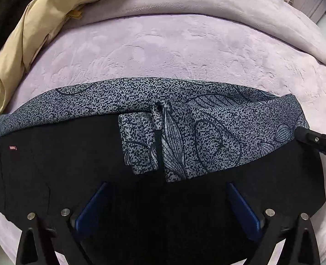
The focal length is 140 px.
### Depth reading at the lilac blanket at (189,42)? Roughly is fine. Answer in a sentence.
I'd estimate 21 cm.

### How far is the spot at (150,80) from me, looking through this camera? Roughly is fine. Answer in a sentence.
It's 15 cm away.

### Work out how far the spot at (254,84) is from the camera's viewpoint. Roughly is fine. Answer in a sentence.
It's 19 cm away.

